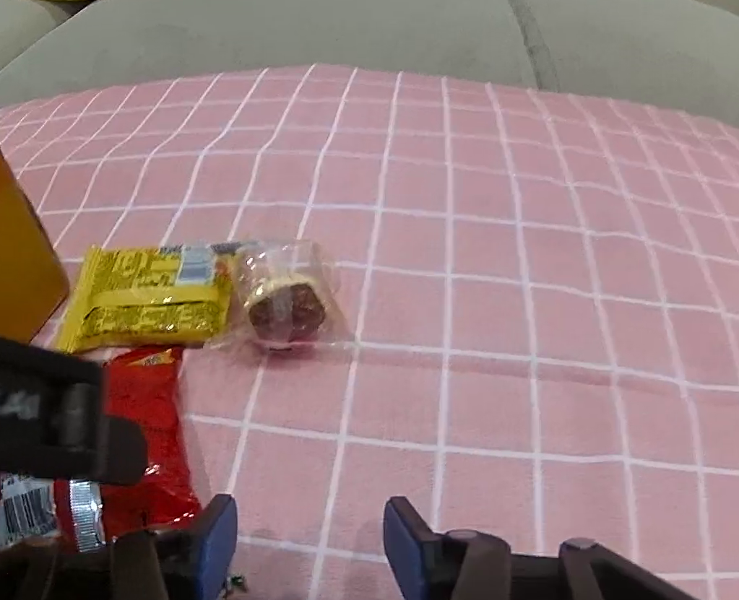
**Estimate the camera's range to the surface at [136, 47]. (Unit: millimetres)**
510 mm

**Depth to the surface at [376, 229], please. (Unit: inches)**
10.9 in

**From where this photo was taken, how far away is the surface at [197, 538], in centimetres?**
9.1 cm

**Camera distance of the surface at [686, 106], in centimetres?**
42.8 cm

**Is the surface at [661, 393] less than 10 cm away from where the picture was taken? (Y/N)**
N

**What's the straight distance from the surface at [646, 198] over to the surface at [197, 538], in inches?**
12.5 in

